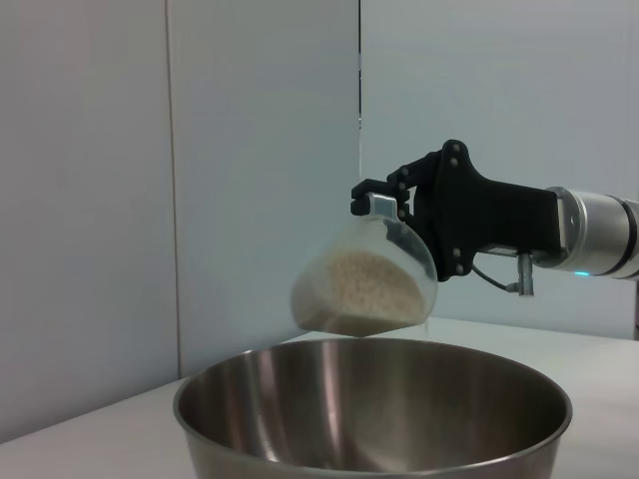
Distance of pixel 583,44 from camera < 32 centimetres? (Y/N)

N

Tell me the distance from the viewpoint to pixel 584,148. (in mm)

Somewhere near 799 millimetres.

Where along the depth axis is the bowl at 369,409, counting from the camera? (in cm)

It's roughly 43.9 centimetres from the lens.

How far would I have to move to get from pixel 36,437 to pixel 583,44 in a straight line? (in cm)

They're about 76.2 centimetres apart.

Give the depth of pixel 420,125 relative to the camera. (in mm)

The depth is 914 millimetres.

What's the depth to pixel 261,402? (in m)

It's roughly 0.412 metres from the lens.

